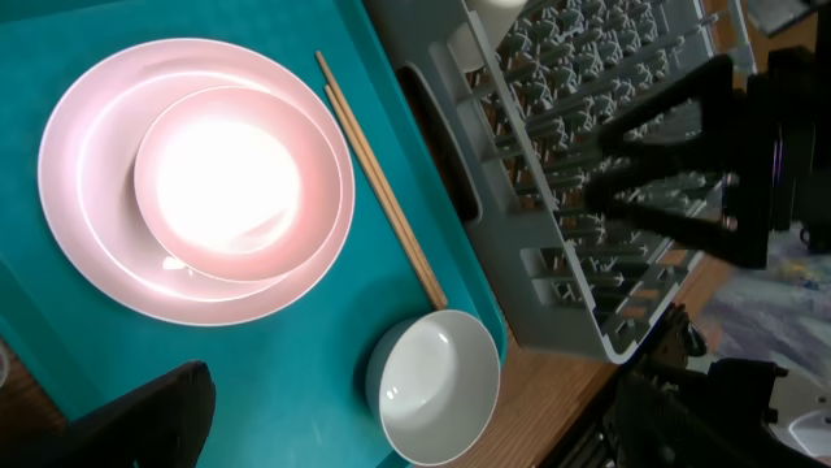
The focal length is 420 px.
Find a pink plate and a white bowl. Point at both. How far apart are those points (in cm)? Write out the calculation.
Pink plate: pixel (108, 109), depth ≈ 25.0 cm
White bowl: pixel (434, 362), depth ≈ 38.0 cm
Gap in the image plane ≈ 27.6 cm
Depth gap = 38.0 − 25.0 = 13.0 cm
Total distance = √(gap in the image plane² + depth gap²) = √(27.6² + 13.0²) = 30.5 cm
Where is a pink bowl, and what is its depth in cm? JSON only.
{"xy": [238, 170], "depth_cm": 29.3}
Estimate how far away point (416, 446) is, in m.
0.336
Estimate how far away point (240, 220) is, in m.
0.292
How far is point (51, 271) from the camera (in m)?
0.242
